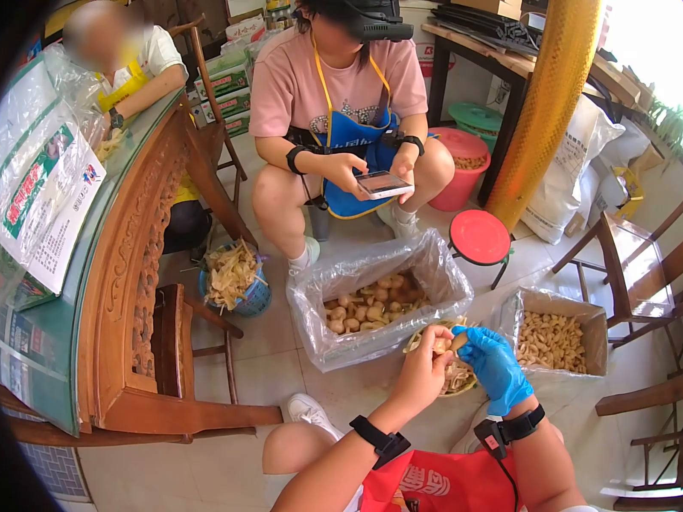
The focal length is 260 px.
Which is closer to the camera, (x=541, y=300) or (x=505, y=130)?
(x=541, y=300)

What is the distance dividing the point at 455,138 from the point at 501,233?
462 mm

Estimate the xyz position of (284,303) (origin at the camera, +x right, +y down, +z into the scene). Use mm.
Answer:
(-220, 180, 969)

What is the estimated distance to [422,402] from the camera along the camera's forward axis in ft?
0.938

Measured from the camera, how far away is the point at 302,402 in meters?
0.728

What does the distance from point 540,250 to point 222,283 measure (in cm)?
128.5

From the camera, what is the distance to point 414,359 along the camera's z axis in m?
0.318

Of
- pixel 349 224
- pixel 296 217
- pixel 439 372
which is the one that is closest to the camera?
pixel 439 372

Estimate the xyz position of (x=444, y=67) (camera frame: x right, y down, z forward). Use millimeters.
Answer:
(495, -970, 999)

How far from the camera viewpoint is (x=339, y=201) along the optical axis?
0.778 meters

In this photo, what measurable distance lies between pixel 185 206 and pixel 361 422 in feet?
2.576

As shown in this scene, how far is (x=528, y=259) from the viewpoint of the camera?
0.948 metres

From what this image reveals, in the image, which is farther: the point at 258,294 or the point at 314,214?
the point at 314,214

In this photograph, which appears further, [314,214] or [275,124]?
[314,214]

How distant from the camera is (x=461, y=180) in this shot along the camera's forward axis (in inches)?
35.14

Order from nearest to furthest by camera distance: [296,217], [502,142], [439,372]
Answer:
[439,372], [296,217], [502,142]

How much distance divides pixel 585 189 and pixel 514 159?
58.8 centimetres

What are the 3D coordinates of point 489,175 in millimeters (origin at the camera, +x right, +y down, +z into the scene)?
(649, -360, 983)

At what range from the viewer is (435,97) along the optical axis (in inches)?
46.04

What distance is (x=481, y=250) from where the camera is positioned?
0.746m

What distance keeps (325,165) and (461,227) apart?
0.531m

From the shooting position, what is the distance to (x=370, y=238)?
107.3 cm

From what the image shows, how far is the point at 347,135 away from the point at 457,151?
0.519 meters
